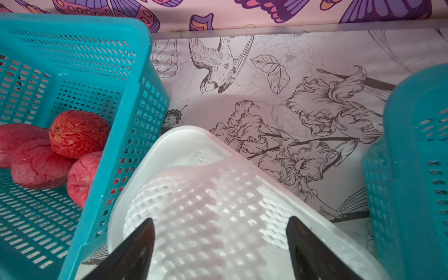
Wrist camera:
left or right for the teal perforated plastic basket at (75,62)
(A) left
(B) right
(A) left
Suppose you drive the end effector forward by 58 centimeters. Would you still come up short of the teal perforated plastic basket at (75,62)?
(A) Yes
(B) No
(B) No
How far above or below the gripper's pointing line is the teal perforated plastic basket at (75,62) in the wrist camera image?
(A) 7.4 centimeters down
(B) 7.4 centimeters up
(B) 7.4 centimeters up
